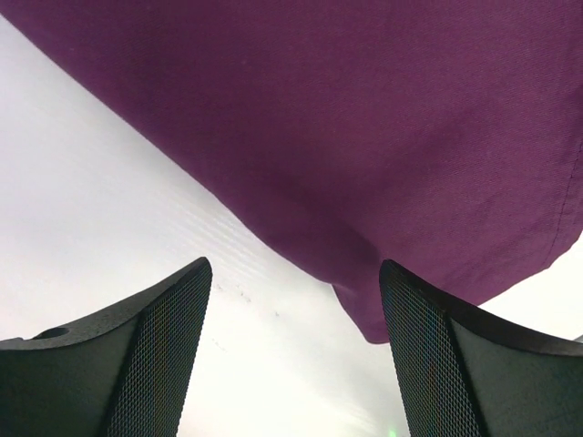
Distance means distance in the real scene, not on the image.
Between the spot at pixel (485, 249) and the spot at pixel (95, 272), how far is it?
About 234 mm.
How far apart, point to point, are the spot at pixel (443, 15) and the spot at pixel (320, 150)?
About 66 mm.
Can you tell me which is farther away, the spot at pixel (217, 279) or the spot at pixel (443, 15)?
The spot at pixel (217, 279).
